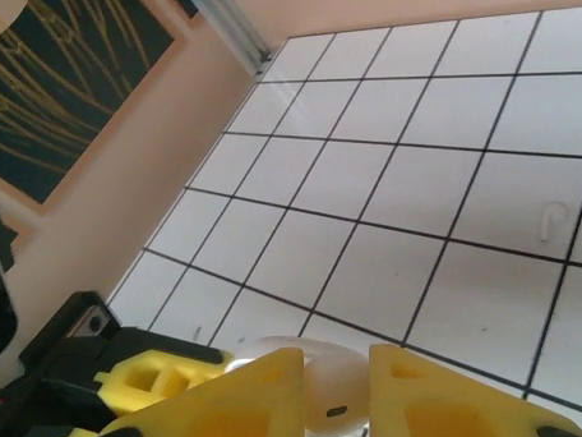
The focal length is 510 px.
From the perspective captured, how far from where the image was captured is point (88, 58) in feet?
2.235

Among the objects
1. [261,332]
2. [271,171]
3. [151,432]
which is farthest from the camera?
[271,171]

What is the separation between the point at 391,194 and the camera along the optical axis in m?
0.503

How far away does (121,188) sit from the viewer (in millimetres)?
734

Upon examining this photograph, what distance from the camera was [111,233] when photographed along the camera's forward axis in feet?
2.394

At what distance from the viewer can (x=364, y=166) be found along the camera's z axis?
21.49 inches

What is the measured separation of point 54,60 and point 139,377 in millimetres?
602

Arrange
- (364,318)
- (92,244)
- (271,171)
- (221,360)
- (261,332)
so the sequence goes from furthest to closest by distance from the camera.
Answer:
(92,244)
(271,171)
(261,332)
(364,318)
(221,360)

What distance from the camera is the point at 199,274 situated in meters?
0.595

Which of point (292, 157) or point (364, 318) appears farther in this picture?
point (292, 157)

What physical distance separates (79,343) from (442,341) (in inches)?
11.42

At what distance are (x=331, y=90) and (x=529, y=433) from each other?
0.632 m

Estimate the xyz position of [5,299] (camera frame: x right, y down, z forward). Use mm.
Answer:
(-82, 23, 152)

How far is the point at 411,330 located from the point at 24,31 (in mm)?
573

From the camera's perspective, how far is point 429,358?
389 mm

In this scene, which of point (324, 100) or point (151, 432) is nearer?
point (151, 432)

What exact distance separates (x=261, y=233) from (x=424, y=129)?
214 mm

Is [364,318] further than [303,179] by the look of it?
No

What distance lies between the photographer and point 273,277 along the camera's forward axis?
0.528 m

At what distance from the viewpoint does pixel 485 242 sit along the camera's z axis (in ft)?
1.364

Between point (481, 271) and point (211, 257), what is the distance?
31.7cm

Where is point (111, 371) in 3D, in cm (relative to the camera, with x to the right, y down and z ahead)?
(-5.7, 4.8, 16.7)

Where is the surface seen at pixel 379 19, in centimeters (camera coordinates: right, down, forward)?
(12.2, -27.2, 67.0)
